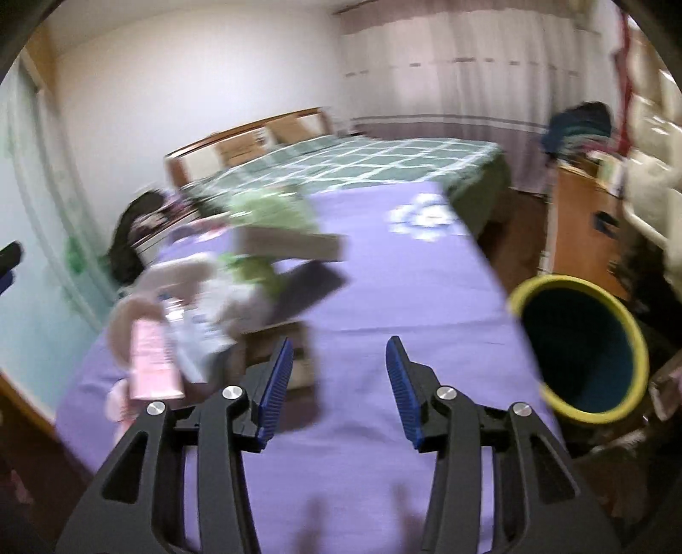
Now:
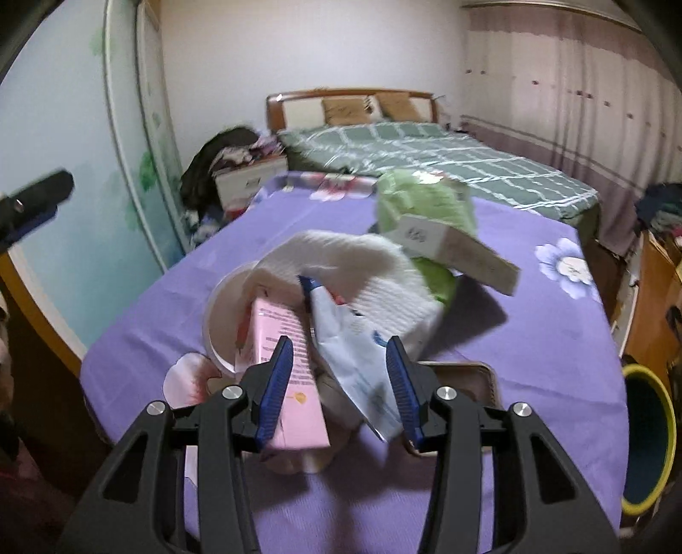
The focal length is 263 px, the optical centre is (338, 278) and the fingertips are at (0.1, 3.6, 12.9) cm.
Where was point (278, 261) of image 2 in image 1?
[141, 292]
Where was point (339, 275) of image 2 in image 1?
[182, 286]
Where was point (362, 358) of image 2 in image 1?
[198, 338]
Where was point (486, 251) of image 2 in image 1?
[293, 233]
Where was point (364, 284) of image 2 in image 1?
[198, 287]
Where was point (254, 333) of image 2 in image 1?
[132, 344]
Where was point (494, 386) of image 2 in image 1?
[306, 338]
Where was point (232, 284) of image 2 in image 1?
[119, 316]
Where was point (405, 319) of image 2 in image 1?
[220, 302]
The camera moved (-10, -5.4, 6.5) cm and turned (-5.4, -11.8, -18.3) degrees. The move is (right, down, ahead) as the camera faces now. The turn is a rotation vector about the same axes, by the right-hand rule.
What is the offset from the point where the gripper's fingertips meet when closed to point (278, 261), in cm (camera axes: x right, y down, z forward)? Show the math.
Match in image 1: (141, 292)
Lens distortion: too large to triangulate
Depth by eye ≈ 18.8 cm
Right of the camera = (x - centre x) × depth / focal length = (278 - 338) × 18.8 / 263 = -4.3 cm
Down from the camera = (y - centre y) × depth / focal length = (261 - 278) × 18.8 / 263 = -1.2 cm
Offset = (right, down, depth) - fingertips = (-4.3, -1.2, 18.8) - (0.1, 3.6, 12.9) = (-4.4, -4.8, 5.9) cm
Would the fingertips close on that exact spot? no
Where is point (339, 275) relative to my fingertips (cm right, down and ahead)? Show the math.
Match in image 1: (182, 286)
Lens distortion: too large to triangulate
Depth by eye ≈ 19.7 cm
Right of the camera = (x - centre x) × depth / focal length = (339 - 338) × 19.7 / 263 = 0.1 cm
Down from the camera = (y - centre y) × depth / focal length = (275 - 278) × 19.7 / 263 = -0.2 cm
Offset = (right, down, depth) - fingertips = (0.1, -0.2, 19.7) - (0.1, 3.6, 12.9) = (0.0, -3.8, 6.8) cm
Would the fingertips close on that exact spot? no
